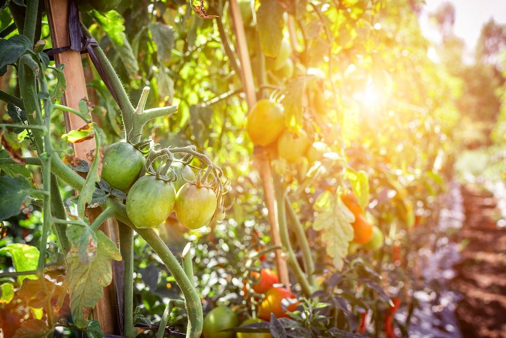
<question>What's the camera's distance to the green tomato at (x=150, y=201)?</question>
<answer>Depth: 51.9 cm.</answer>
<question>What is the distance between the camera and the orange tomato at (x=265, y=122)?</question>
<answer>86.4 cm or so.</answer>
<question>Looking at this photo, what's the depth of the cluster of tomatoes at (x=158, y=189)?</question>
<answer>About 52.4 cm.</answer>
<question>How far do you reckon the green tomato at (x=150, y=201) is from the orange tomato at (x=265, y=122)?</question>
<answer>Roughly 38.3 cm in a straight line.</answer>
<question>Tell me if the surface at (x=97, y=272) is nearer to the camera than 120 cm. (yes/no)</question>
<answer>Yes.</answer>
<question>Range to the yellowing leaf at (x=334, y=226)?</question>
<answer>Estimated at 83.1 cm.</answer>
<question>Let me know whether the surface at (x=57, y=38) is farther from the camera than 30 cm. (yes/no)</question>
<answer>Yes.</answer>
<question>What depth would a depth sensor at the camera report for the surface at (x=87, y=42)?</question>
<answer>59.1 cm.</answer>
